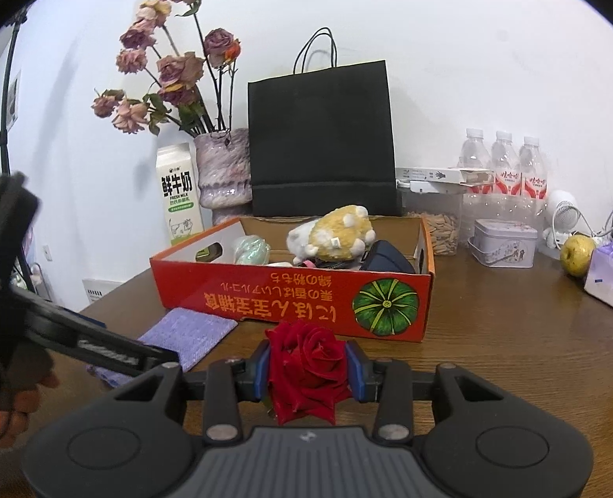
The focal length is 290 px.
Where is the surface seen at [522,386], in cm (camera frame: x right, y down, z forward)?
(17.9, 10.8, 17.1)

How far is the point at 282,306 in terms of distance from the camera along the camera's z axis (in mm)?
285

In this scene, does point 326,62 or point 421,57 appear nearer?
point 421,57

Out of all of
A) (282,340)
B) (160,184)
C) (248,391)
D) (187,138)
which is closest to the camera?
(248,391)

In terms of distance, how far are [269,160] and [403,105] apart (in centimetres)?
28.1

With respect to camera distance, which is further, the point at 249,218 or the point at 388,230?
the point at 249,218

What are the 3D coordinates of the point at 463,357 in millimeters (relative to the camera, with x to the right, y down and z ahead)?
(142, 95, 222)

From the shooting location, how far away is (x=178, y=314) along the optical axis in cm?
32.5

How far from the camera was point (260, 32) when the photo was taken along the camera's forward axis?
1.710ft

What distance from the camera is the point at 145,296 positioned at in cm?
40.6

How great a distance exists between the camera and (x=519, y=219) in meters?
0.439

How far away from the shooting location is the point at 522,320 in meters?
0.257

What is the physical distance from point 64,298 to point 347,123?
5.274 ft

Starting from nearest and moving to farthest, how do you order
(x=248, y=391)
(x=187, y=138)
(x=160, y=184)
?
(x=248, y=391), (x=160, y=184), (x=187, y=138)

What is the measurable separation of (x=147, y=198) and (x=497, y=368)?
0.878 metres

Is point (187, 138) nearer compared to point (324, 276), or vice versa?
point (324, 276)

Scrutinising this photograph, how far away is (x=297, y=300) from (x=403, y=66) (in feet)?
1.628

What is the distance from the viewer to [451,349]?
9.24 inches

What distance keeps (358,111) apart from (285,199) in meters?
0.197

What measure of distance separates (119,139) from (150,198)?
23.8 cm

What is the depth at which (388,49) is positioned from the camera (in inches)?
18.33

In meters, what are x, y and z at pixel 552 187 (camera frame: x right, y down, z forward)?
(0.489, -0.139, 0.419)

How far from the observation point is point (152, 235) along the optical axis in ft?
2.594
